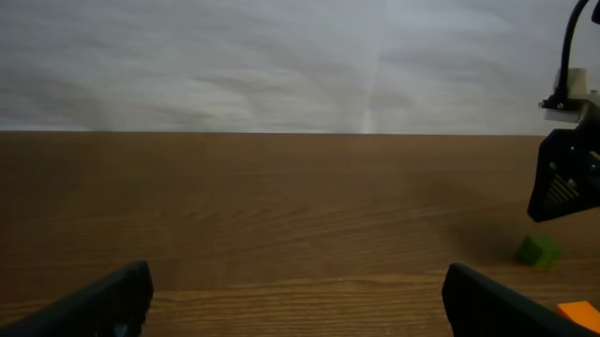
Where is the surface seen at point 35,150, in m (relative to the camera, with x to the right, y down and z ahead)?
(-0.445, -0.033, 0.516)

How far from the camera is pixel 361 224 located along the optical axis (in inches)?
15.75

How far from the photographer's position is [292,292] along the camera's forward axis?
300 mm

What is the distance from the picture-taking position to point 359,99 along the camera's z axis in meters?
0.640

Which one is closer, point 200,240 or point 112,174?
point 200,240

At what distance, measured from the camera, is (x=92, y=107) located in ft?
1.900

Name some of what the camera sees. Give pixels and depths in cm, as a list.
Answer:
- pale wall [282, 65]: 58.5 cm
- green cube [541, 250]: 34.6 cm

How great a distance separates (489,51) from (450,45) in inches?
3.65

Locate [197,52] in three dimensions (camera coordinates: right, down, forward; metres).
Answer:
(-0.179, -0.214, 0.555)

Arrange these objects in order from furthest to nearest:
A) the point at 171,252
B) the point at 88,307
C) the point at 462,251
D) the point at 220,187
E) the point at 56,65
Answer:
the point at 56,65 → the point at 220,187 → the point at 462,251 → the point at 171,252 → the point at 88,307

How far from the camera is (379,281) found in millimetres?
319

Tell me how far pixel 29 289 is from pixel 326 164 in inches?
16.50

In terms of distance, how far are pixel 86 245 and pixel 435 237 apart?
0.415m

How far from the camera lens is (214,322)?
0.267 m

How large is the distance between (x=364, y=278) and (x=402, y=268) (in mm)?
50

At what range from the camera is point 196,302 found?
283mm

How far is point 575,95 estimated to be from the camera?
0.293 meters

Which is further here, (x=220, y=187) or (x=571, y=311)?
(x=220, y=187)
